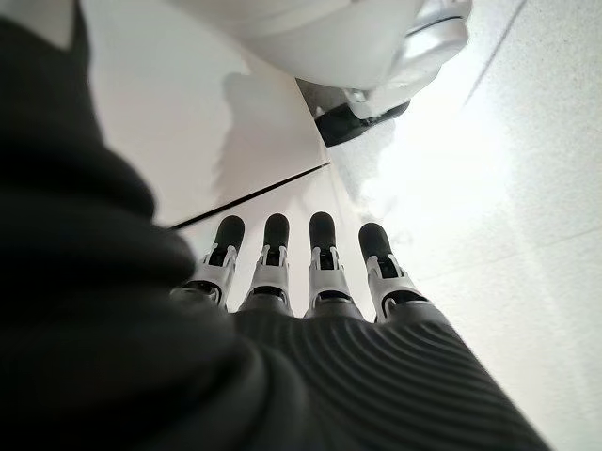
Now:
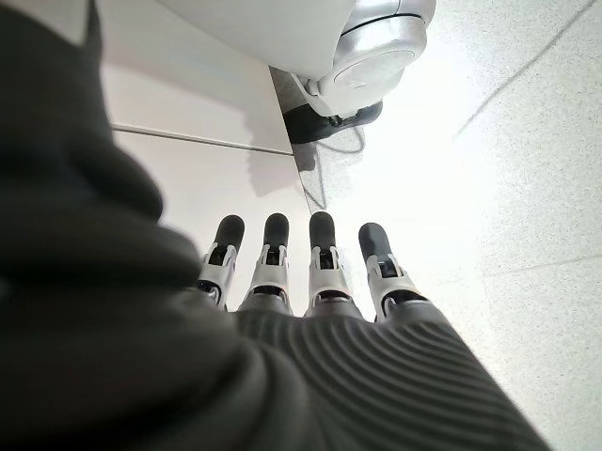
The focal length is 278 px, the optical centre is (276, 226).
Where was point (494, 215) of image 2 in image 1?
[540, 186]
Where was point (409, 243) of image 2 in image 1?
[456, 226]
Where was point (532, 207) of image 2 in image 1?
[578, 172]
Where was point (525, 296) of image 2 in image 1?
[581, 261]
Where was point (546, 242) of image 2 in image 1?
[596, 206]
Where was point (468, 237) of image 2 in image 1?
[517, 211]
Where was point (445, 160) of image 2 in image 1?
[482, 139]
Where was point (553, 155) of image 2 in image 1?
[592, 119]
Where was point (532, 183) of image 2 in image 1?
[575, 149]
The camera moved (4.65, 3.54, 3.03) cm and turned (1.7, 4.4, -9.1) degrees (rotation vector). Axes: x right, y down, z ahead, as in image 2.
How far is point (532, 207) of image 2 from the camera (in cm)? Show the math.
Same point in image 1: (578, 172)
Lens distortion: too large to triangulate
Depth by eye ≈ 46.6 cm
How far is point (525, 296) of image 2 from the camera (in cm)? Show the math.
Same point in image 1: (581, 261)
Lens distortion: too large to triangulate
Depth by eye ≈ 49.1 cm
